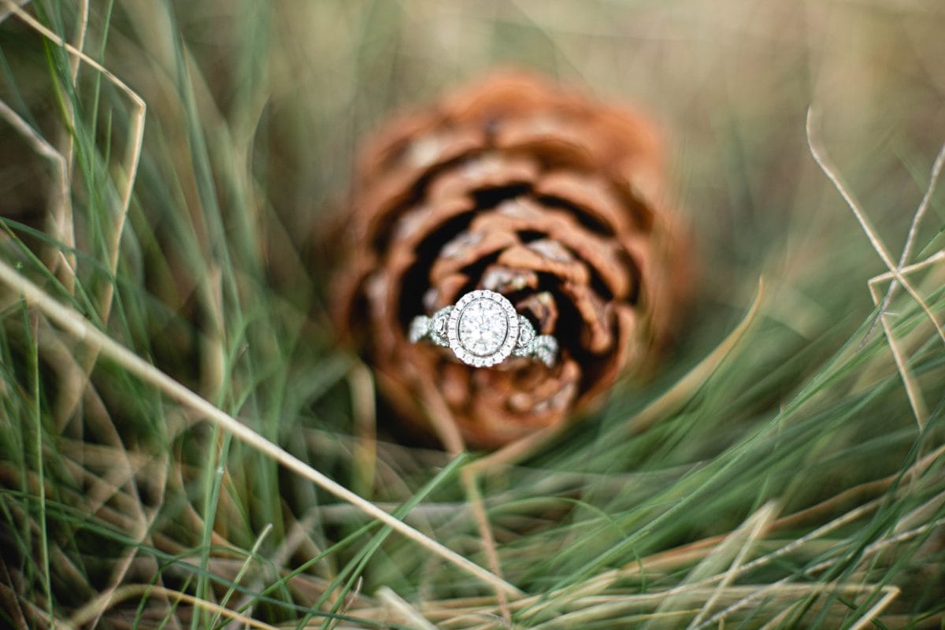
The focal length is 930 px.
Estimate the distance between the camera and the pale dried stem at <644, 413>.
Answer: 4.9 in
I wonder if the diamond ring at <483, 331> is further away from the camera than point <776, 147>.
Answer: No
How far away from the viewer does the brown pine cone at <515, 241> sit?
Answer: 4.8 in
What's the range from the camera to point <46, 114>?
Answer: 5.2 in
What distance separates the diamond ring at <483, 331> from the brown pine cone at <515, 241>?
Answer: 0.5 in
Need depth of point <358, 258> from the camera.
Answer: 4.8 in
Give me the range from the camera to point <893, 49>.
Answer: 5.6 in
